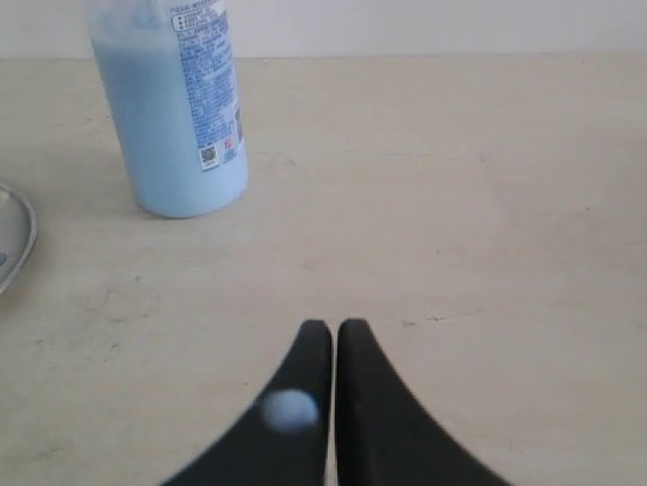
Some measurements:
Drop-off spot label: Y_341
Prompt: Am I right that the spot at (x=291, y=409) is closer to the camera than the bottle at (x=183, y=95), or not? Return JSON.
Response: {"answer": true}

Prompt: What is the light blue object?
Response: a plastic bottle

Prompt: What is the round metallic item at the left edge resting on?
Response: the pale tabletop

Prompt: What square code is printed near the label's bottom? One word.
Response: QR

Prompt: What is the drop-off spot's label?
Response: The drop-off spot's label is Y_341.

